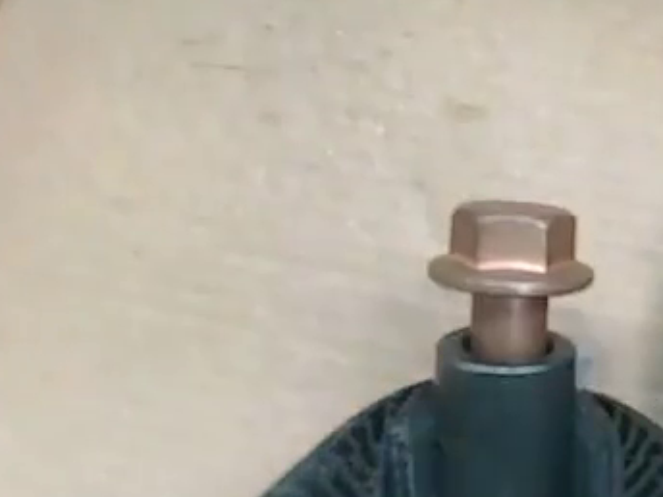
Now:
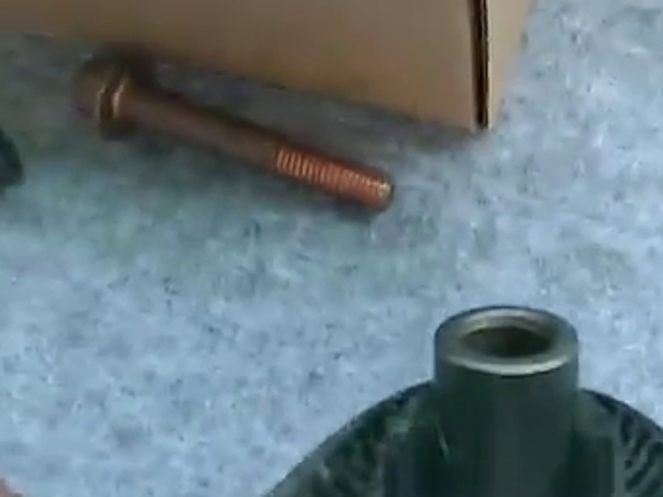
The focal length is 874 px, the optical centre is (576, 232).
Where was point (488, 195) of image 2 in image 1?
out of view
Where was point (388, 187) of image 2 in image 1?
out of view
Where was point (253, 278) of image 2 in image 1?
out of view
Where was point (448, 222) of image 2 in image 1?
out of view
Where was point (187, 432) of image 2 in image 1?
out of view
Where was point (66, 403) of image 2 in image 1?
out of view
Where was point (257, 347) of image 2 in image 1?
out of view
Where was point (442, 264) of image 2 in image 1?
out of view
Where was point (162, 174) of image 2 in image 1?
out of view
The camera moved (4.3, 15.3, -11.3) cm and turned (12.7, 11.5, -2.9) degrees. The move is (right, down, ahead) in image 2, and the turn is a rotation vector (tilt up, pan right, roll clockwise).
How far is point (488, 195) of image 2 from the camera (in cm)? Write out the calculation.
Match in image 1: out of view, so can't triangulate
Depth by eye ≈ 20.7 cm
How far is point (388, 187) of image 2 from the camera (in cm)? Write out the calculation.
Match in image 1: out of view, so can't triangulate
Depth by eye ≈ 20.0 cm
